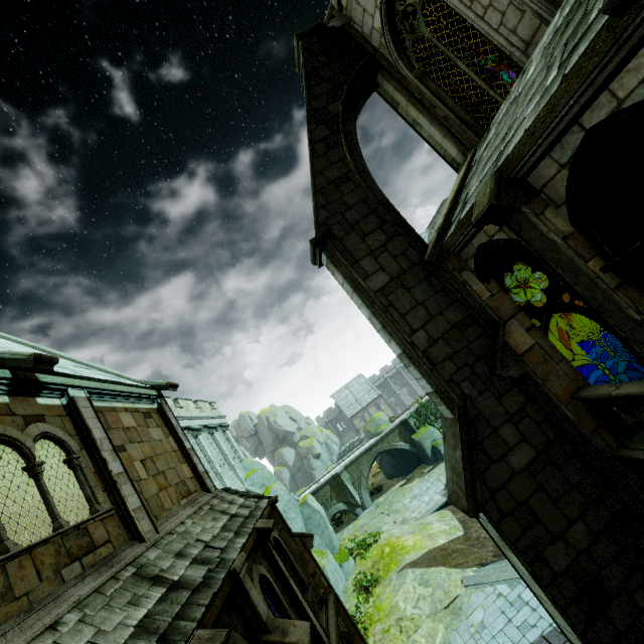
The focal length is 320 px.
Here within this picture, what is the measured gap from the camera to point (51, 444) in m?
6.39

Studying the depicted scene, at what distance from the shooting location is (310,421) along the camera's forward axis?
6975cm

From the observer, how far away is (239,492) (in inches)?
453

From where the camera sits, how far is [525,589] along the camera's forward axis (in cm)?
1346

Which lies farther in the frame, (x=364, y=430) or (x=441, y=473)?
(x=364, y=430)

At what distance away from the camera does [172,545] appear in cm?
681

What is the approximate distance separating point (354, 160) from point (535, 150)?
4.75 metres

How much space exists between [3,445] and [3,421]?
0.44 m

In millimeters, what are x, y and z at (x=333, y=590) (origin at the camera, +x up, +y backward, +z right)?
(-9135, -10969, 394)

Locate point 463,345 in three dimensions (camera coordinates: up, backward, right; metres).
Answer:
(-0.52, -7.12, 3.13)

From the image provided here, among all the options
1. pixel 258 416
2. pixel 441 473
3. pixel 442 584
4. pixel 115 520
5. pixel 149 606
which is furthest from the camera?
pixel 258 416

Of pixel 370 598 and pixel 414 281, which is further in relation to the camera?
pixel 370 598

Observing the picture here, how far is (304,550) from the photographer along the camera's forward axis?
11227mm

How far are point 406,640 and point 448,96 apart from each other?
22186 mm

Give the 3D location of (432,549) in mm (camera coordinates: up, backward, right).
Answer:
(-13924, -19672, 6731)

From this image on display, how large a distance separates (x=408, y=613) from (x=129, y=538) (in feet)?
53.8

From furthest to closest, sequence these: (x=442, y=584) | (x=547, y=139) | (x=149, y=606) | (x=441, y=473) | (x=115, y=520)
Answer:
1. (x=441, y=473)
2. (x=442, y=584)
3. (x=115, y=520)
4. (x=149, y=606)
5. (x=547, y=139)

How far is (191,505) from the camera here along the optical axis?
365 inches

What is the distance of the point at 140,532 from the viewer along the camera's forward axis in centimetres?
664

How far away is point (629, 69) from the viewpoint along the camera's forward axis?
11.3ft

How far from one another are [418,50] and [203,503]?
14242 millimetres

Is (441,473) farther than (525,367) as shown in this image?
Yes

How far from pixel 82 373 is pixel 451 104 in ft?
41.5
